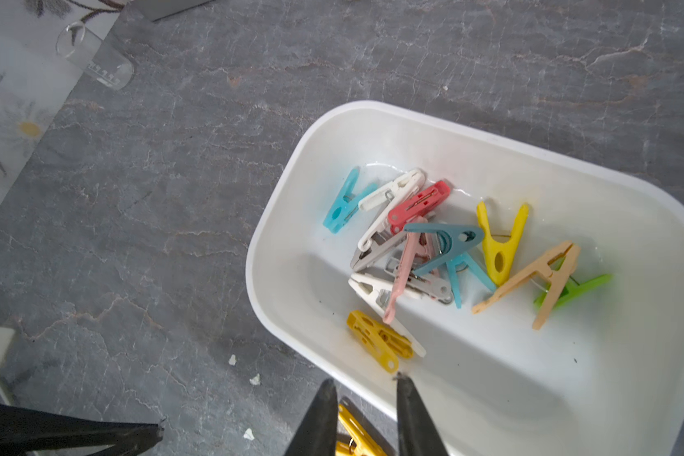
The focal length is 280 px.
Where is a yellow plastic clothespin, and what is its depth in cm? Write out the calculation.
Position in the image: (381, 339)
Edges: (354, 310), (396, 355)
Apparent size = sqrt((396 - 354)**2 + (355 - 310)**2) = 62 px
Physical size ~ 4.6 cm
Depth = focal length * physical size / apparent size = 280 * 4.6 / 62 = 20.8 cm
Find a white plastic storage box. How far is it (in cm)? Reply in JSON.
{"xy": [556, 406], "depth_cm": 18.4}
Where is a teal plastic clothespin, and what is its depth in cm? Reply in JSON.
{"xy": [343, 211], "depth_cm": 24.2}
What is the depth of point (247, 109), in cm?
31.9
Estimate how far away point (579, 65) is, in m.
0.230
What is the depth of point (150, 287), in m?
0.305
